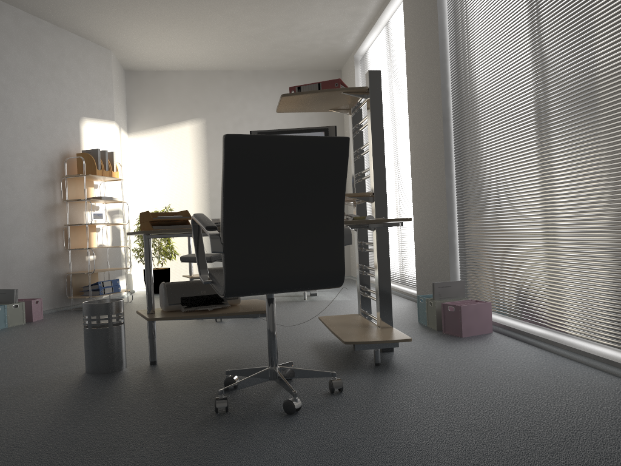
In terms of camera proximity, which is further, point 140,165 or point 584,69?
point 140,165

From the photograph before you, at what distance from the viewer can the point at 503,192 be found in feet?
11.2

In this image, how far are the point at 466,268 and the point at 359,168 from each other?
4.02 ft

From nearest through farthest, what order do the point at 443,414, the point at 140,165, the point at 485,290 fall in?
1. the point at 443,414
2. the point at 485,290
3. the point at 140,165

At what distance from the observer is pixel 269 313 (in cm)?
226

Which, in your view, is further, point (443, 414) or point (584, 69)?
point (584, 69)

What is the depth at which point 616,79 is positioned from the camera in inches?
93.5

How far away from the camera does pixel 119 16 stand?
5.52 metres

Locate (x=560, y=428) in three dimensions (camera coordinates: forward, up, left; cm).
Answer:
(178, -64, -82)

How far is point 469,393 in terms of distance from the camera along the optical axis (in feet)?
7.17

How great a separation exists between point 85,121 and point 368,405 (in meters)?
5.18

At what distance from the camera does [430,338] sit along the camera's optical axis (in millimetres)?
3299

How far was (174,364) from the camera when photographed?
2.92 metres

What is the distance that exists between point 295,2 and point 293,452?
4761mm

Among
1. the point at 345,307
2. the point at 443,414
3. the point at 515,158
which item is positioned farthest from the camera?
the point at 345,307

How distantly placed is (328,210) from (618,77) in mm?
1435

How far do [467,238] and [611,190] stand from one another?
157cm

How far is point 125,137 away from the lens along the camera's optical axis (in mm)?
7113

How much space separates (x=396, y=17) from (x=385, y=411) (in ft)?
14.3

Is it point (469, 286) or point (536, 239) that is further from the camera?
point (469, 286)

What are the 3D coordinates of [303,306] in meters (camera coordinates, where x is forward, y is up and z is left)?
(5.01, -0.68, 0.07)

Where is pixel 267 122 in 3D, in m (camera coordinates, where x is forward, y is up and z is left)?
(7.56, 1.55, 0.60)

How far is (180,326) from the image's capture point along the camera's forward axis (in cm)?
417
